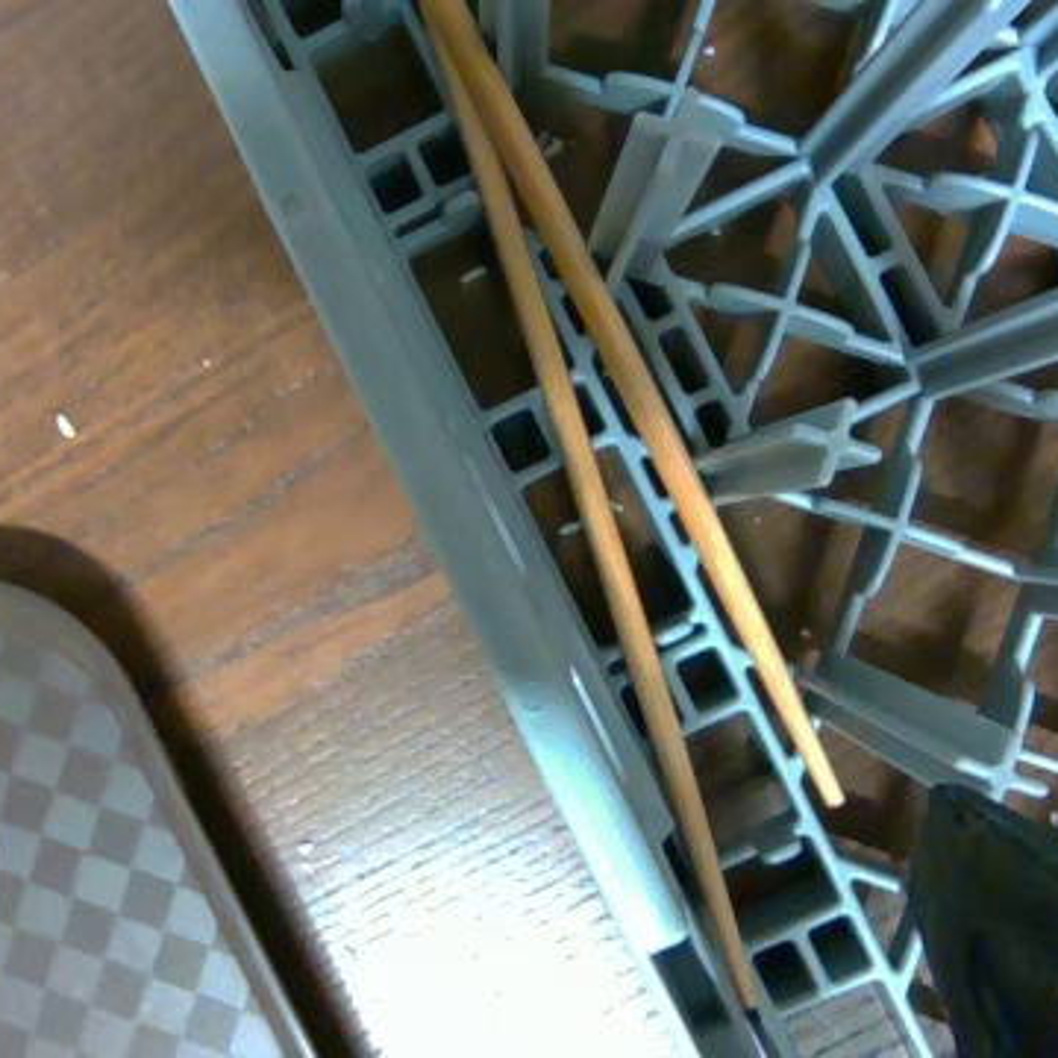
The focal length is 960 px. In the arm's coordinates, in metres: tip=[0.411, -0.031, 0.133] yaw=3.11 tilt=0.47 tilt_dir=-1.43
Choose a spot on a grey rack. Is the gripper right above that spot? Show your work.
Grey rack: pixel (436, 415)
Spot straight below the gripper: (480, 687)
Offset right in the picture ≈ -0.003 m
Offset up in the picture ≈ 0.053 m
Picture right, in the arm's axes = (cos(yaw), sin(yaw)) = (cos(3.11), sin(3.11)) = (-1.000, 0.032)
Picture up, in the arm's axes = (-sin(yaw), cos(yaw)) = (-0.032, -1.000)
Move = offset right × picture right + offset up × picture up = -0.003 × (-1.000, 0.032) + 0.053 × (-0.032, -1.000) = (0.001, -0.053) m
Target = tip + move = (0.411, -0.031) + (0.001, -0.053) = (0.412, -0.084) m
Length of the move = √(0.001² + (-0.053)²) = 0.053 m
Lined up (within 0.02 m)? 0.053 ≥ 0.02, so no
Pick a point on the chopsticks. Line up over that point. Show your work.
Chopsticks: pixel (674, 462)
Spot straight below the gripper: (480, 687)
Offset right in the picture ≈ 0.042 m
Offset up in the picture ≈ 0.052 m
Picture right, in the arm's axes = (cos(yaw), sin(yaw)) = (cos(3.11), sin(3.11)) = (-1.000, 0.032)
Picture up, in the arm's axes = (-sin(yaw), cos(yaw)) = (-0.032, -1.000)
Move = offset right × picture right + offset up × picture up = 0.042 × (-1.000, 0.032) + 0.052 × (-0.032, -1.000) = (-0.044, -0.051) m
Target = tip + move = (0.411, -0.031) + (-0.044, -0.051) = (0.367, -0.082) m
Length of the move = √((-0.044)² + (-0.051)²) = 0.067 m
Lined up to begin with (within 0.02 m)? 0.067 ≥ 0.02, so no
